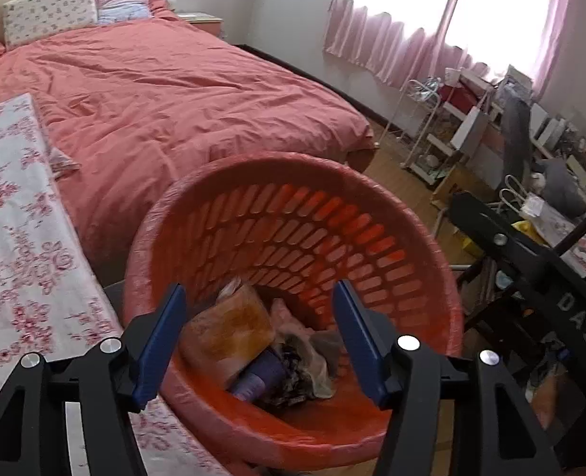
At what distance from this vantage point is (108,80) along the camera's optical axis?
0.801 m

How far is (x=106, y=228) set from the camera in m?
0.484

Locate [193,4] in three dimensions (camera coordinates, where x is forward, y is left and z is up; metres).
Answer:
(1.877, 0.829, 2.060)

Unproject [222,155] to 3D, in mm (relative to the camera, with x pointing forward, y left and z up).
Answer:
(658, 165, 194)

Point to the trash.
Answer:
[247,346]

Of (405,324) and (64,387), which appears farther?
(405,324)

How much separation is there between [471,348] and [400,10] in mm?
2184

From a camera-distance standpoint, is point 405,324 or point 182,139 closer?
point 405,324

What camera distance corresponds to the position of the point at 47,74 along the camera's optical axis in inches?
28.92

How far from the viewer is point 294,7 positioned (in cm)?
209.9

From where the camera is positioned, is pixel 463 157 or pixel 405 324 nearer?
pixel 405 324

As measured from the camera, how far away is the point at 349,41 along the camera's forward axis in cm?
197.8

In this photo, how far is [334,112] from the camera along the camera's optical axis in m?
1.004

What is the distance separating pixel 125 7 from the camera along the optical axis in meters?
1.290

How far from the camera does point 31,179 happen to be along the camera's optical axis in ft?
0.558

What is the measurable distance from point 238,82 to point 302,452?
3.634 feet

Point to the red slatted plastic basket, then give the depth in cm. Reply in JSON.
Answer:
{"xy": [290, 236], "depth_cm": 36.6}

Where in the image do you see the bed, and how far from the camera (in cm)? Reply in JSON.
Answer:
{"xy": [148, 103], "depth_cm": 73.3}

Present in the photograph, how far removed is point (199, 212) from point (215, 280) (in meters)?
0.135

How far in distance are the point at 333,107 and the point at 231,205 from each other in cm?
88.9
